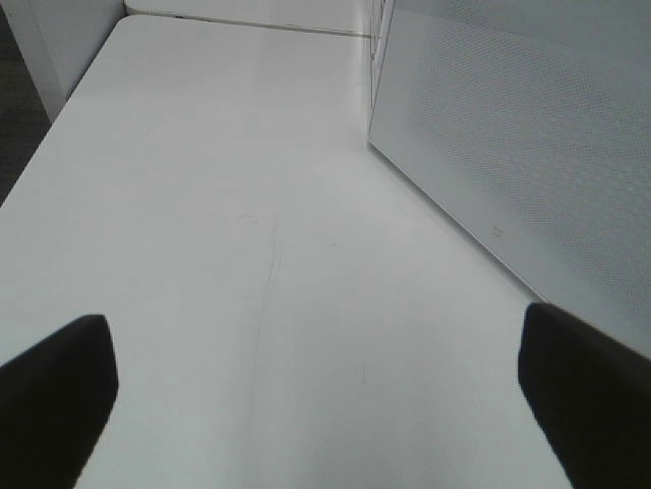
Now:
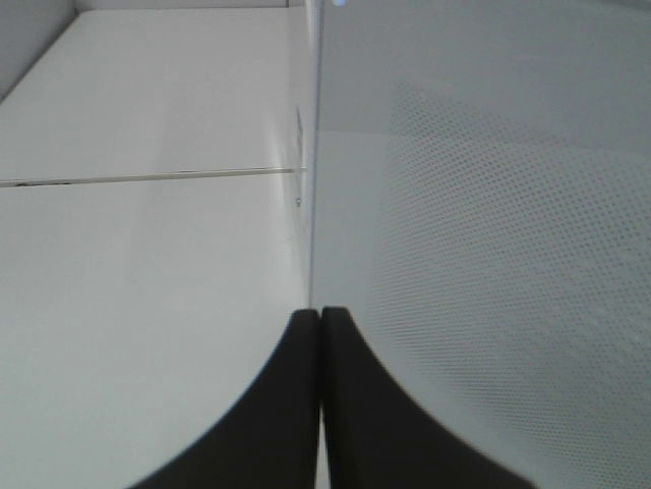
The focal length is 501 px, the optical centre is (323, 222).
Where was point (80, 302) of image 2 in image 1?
[225, 97]
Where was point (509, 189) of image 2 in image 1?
[487, 36]
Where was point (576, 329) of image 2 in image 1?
[504, 113]
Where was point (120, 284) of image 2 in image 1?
[249, 92]
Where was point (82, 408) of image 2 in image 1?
[232, 151]
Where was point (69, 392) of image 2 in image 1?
[223, 142]
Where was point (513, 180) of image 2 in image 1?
[489, 31]
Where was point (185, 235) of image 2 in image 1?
[291, 69]
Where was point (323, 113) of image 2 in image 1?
out of view
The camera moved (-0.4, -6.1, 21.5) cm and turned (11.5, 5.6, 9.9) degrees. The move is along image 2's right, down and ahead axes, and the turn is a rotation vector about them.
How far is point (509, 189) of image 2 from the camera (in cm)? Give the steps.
Match in image 1: (487, 36)
Lens distortion: small
Corrected for the turn = (487, 36) rotated by (-11.5, -5.6, -9.9) degrees = (404, 127)
Parallax in x = 404 - 509 = -105 px
Pixels from centre = 404 - 323 = 81 px
Depth = (focal length × move right - pixels from centre × move ahead) / parallax = (501 × (-0.4) - 81 × 21.5) / (-105) = (-200.4 - 1741.5) / (-105) = -1941.9 / (-105) = 18.5 cm
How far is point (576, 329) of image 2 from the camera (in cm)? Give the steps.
Match in image 1: (504, 113)
Lens distortion: small
Corrected for the turn = (504, 113) rotated by (-11.5, -5.6, -9.9) degrees = (435, 193)
Parallax in x = 435 - 576 = -141 px
Pixels from centre = 435 - 323 = 112 px
Depth = (focal length × move right - pixels from centre × move ahead) / parallax = (501 × (-0.4) - 112 × 21.5) / (-141) = (-200.4 - 2408) / (-141) = -2608.4 / (-141) = 18.5 cm
